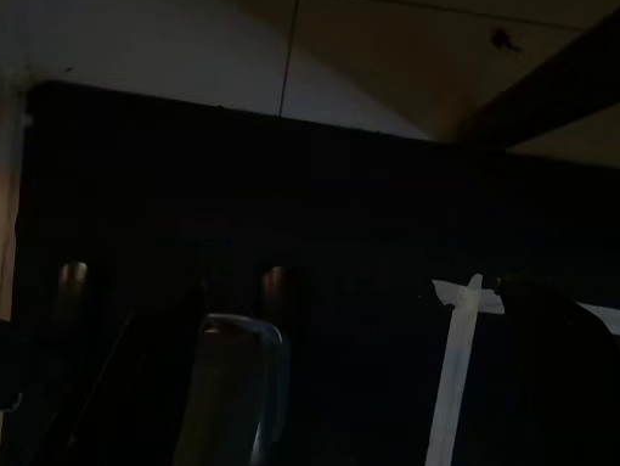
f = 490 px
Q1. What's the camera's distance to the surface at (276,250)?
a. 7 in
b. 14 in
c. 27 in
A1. c

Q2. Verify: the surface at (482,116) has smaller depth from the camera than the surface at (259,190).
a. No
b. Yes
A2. b

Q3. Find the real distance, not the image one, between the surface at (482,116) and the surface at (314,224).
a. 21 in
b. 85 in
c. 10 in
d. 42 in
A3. c

